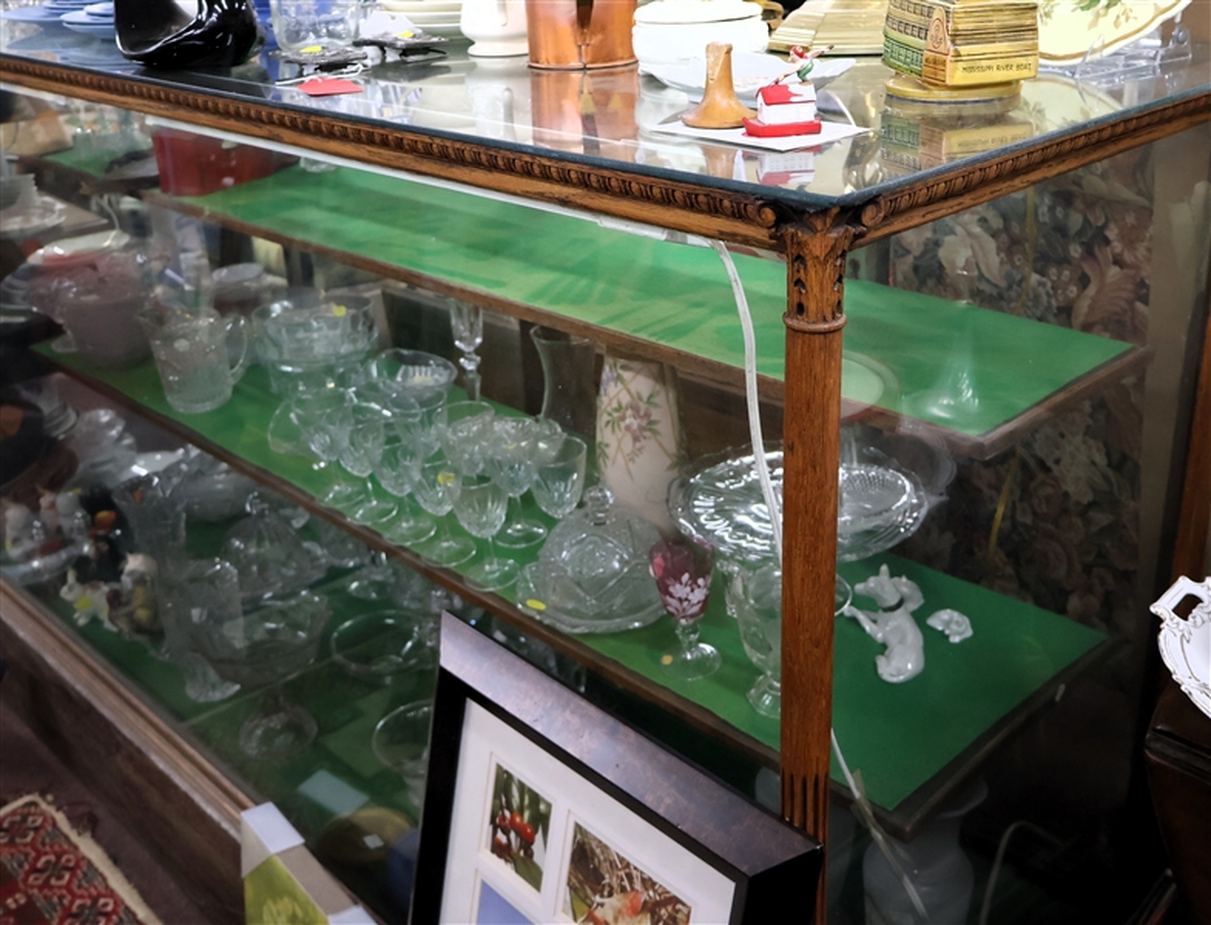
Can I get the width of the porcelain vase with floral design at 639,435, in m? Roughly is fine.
0.10 metres
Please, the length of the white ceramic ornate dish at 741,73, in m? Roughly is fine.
0.23 metres
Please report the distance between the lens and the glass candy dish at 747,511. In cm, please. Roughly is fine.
212 centimetres
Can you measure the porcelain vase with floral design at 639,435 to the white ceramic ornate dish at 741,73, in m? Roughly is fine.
0.46 metres
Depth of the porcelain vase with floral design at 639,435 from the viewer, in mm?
2235 millimetres
